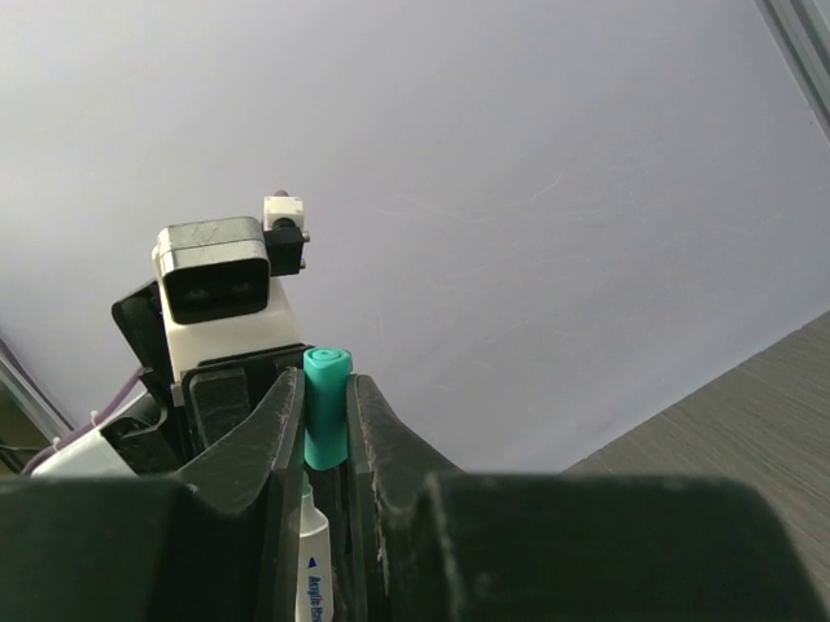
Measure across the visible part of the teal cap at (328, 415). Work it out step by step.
True size ≈ 3.0 cm
Edge pixels: (328, 347), (328, 468)
Apparent size = 468 - 347 = 121 px
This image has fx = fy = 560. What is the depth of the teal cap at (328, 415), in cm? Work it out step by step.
Depth = focal length · true size / apparent size = 560 · 3.0 / 121 = 13.9 cm
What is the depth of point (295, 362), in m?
0.232
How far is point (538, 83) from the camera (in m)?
0.646
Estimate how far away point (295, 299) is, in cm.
72.2
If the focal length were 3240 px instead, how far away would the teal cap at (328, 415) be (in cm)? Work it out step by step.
Depth = focal length · true size / apparent size = 3240 · 3.0 / 121 = 80.3 cm
